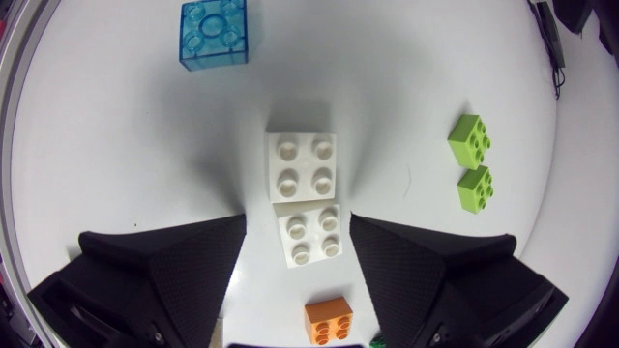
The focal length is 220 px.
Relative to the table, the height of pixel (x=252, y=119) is 0 mm.
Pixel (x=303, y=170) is 20 mm above the table.
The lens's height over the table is 112 mm.
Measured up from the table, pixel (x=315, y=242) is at 20 mm.
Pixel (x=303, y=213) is 19 mm above the table.
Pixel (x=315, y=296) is 0 mm above the table.
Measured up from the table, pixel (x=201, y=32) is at 19 mm.
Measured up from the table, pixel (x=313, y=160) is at 20 mm.
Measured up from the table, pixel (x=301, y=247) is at 20 mm.
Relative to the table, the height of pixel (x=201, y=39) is 19 mm.
